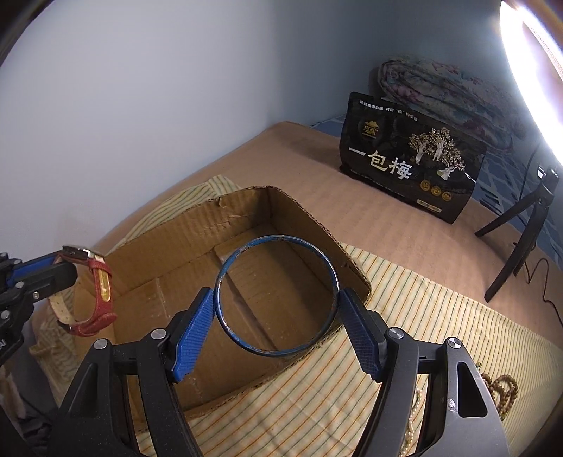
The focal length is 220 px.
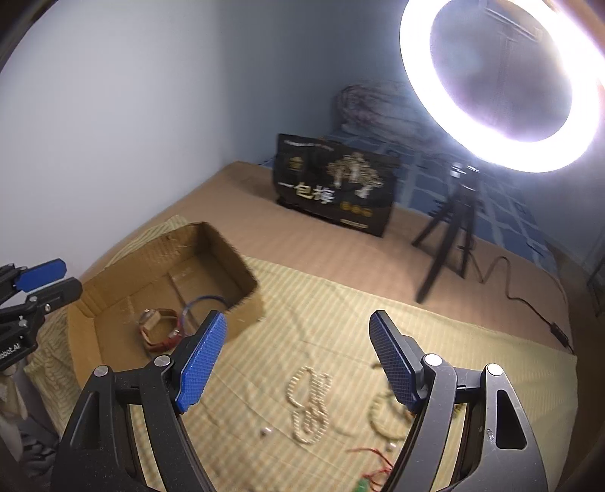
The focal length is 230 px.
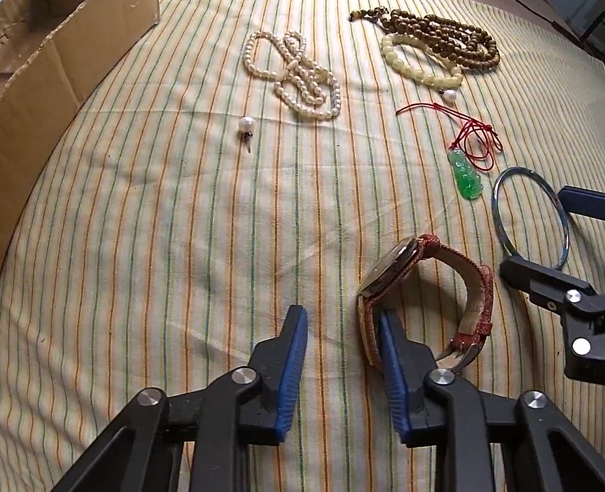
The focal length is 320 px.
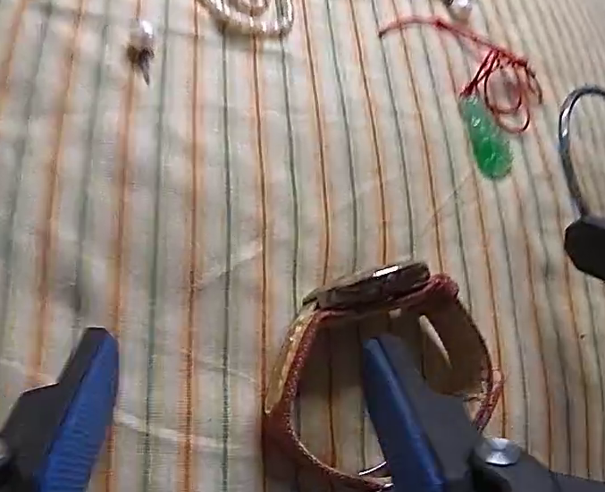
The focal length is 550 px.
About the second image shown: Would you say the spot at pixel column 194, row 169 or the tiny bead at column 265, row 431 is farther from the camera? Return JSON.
{"estimate": "spot at pixel column 194, row 169"}
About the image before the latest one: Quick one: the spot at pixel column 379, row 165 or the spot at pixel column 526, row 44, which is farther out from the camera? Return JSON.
{"estimate": "spot at pixel column 526, row 44"}
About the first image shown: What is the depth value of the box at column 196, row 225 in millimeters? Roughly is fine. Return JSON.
{"estimate_mm": 226}
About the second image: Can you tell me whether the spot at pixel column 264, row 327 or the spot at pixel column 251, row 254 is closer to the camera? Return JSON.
{"estimate": "spot at pixel column 264, row 327"}
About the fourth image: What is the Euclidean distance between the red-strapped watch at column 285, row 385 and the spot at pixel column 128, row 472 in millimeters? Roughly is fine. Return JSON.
{"estimate_mm": 42}
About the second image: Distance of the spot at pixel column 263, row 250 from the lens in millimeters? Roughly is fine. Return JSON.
{"estimate_mm": 376}
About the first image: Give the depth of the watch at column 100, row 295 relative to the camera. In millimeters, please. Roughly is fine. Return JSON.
{"estimate_mm": 84}
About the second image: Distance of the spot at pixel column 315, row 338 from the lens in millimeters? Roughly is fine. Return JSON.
{"estimate_mm": 262}
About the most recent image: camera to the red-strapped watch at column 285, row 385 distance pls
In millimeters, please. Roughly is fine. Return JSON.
{"estimate_mm": 126}
